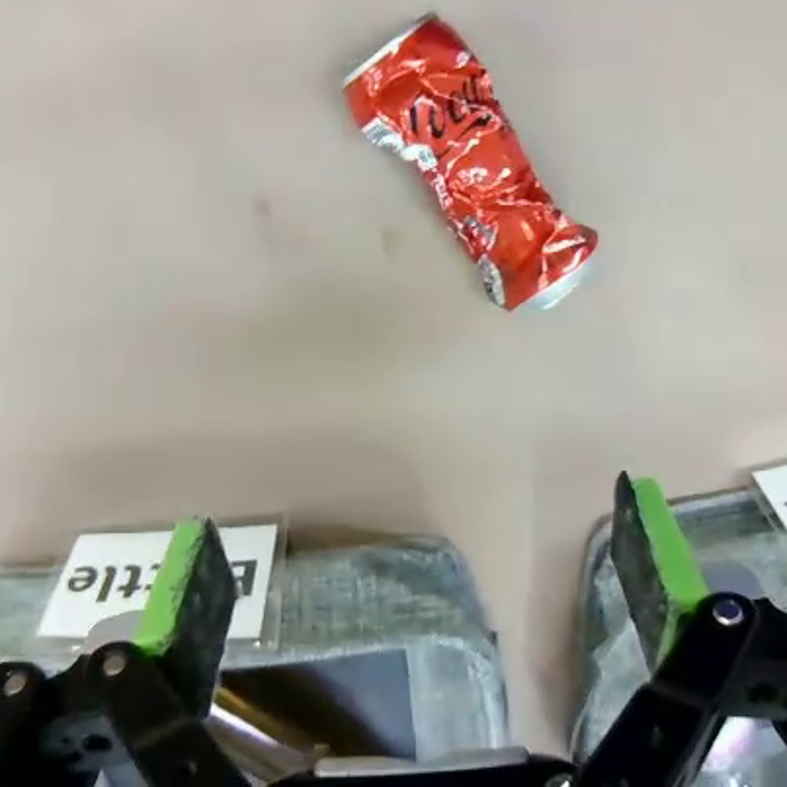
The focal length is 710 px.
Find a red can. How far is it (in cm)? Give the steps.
Location: (420, 98)
Endpoints: (382, 47), (570, 289)
Span in the image = √((570 − 382)² + (289 − 47)²) = 306 px
Physical span ≈ 12.2 cm
Depth = focal length × physical span ÷ span in the image = 710 × 12.2 ÷ 306 = 28.3 cm
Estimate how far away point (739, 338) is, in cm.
33.0
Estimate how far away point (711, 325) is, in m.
0.328
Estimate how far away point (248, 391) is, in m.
0.328
